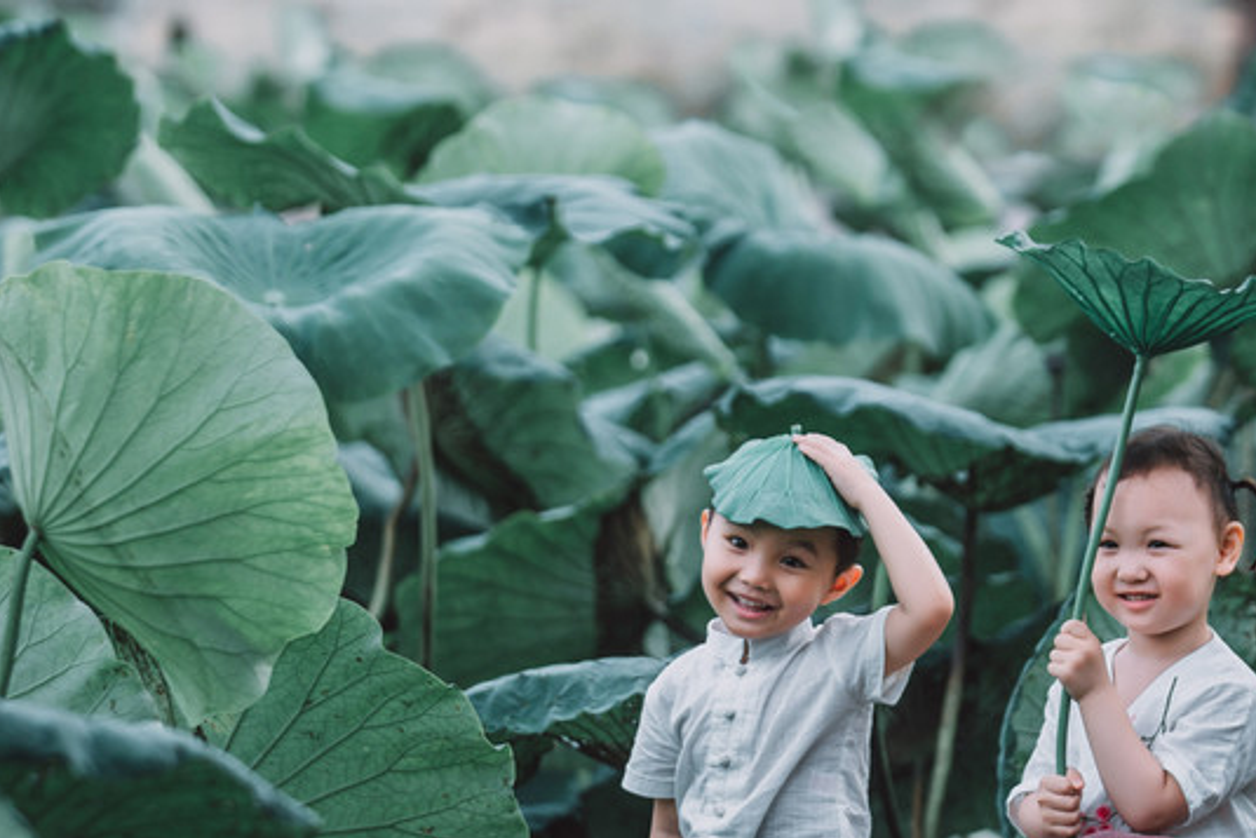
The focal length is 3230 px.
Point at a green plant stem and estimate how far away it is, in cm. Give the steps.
Position in the image: (1097, 548)
Edge pixels: (1055, 768), (1135, 355)
Span in pixels = sqrt((1135 - 1055)**2 + (768 - 355)**2) = 421 px
Real span ~ 35.7 cm
Depth = focal length * real span / span in pixels = 3230 * 35.7 / 421 = 273.9 cm
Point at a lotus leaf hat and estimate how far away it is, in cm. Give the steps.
Position in the image: (778, 489)
Edge pixels: (705, 470), (865, 519)
Span in pixels = sqrt((865 - 705)**2 + (519 - 470)**2) = 167 px
Real span ~ 15.4 cm
Depth = focal length * real span / span in pixels = 3230 * 15.4 / 167 = 297.9 cm
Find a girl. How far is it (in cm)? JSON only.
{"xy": [1158, 752], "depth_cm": 290.4}
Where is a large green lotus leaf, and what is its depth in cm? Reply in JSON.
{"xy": [48, 780], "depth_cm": 236.8}
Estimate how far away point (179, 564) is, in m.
2.777
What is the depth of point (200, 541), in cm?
276.2
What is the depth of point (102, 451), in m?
2.712
